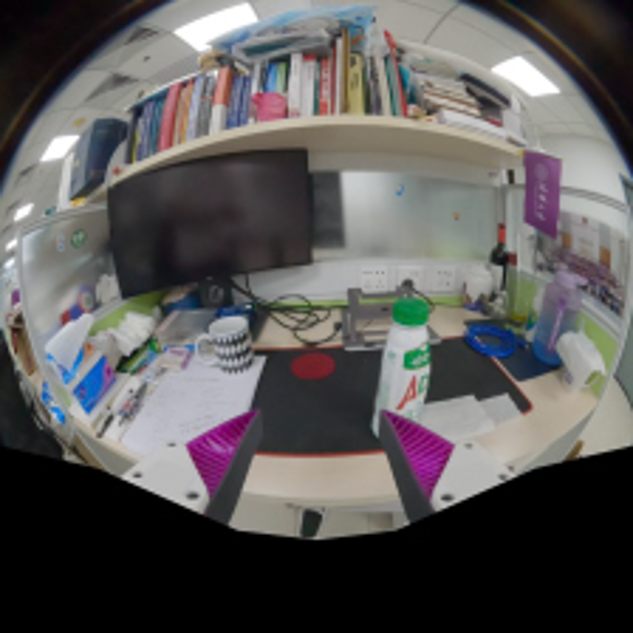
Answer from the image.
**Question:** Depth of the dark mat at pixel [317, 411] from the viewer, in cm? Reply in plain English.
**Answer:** From the lens, the dark mat at pixel [317, 411] is about 38.4cm away.

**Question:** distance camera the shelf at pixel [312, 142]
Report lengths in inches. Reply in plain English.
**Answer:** The range from the camera to the shelf at pixel [312, 142] is 19.2in.

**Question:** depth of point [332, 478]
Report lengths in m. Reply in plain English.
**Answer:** Point [332, 478] is at a depth of 0.266m.

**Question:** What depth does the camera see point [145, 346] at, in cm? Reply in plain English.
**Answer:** In this image, the depth of point [145, 346] is roughly 54.1cm.

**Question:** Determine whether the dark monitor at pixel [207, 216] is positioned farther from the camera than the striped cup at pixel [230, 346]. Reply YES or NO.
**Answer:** YES.

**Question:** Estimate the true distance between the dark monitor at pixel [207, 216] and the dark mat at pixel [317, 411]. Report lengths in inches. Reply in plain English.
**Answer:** As the crow flies, the dark monitor at pixel [207, 216] to the dark mat at pixel [317, 411] is 20.1in.

